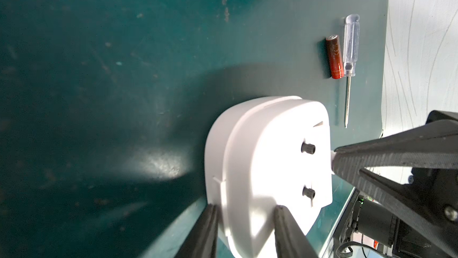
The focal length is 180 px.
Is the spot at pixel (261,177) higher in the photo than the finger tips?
yes
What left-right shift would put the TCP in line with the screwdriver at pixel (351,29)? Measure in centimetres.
right by 13.8 centimetres
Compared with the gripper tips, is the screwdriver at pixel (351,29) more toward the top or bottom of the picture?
top
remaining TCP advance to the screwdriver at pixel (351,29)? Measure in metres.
0.195 metres
